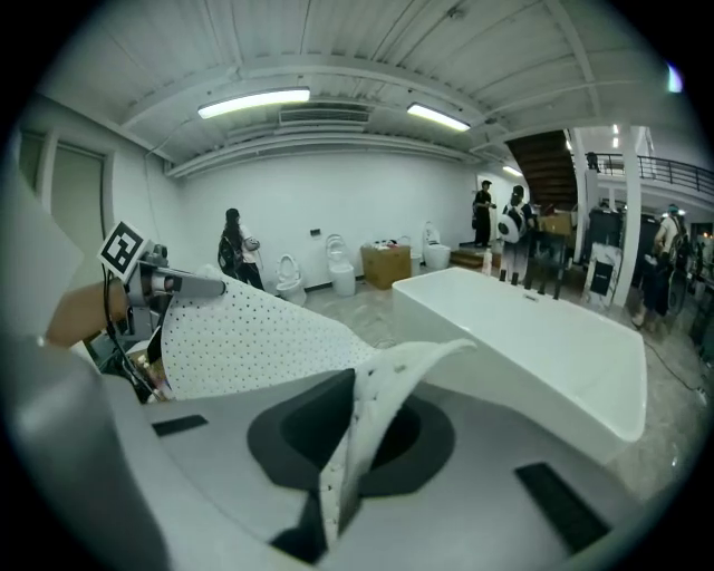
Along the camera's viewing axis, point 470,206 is 3.96 meters out.
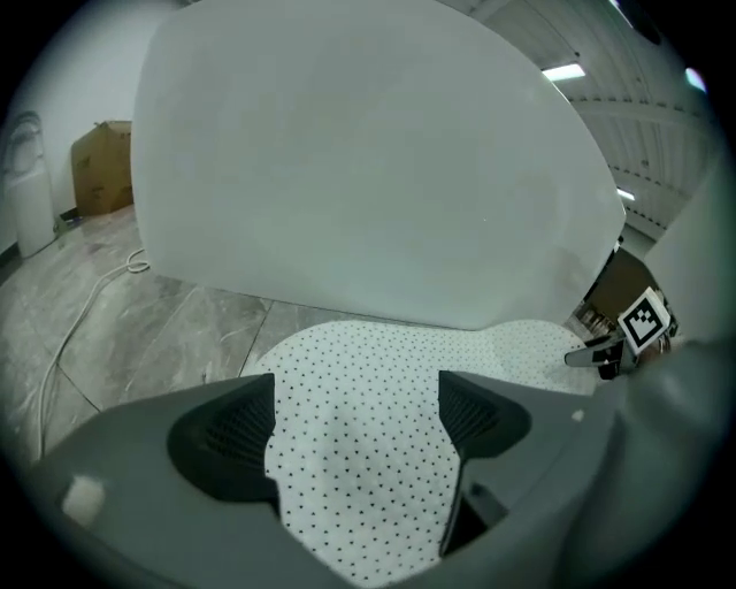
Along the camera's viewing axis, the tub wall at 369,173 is 0.22 meters out.
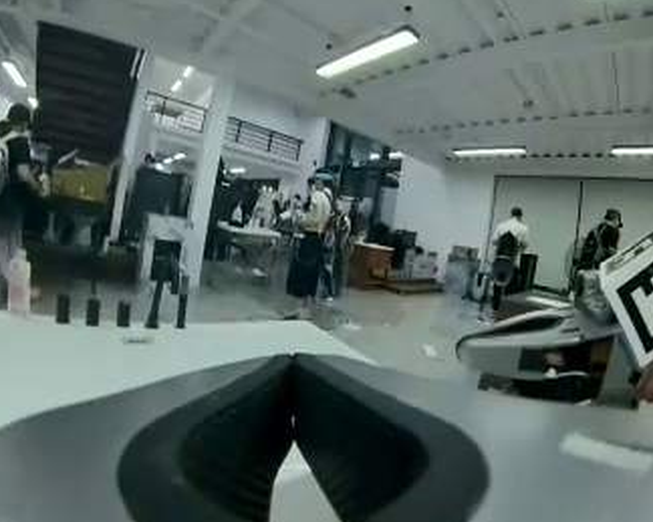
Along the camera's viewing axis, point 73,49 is 2.41 meters out.
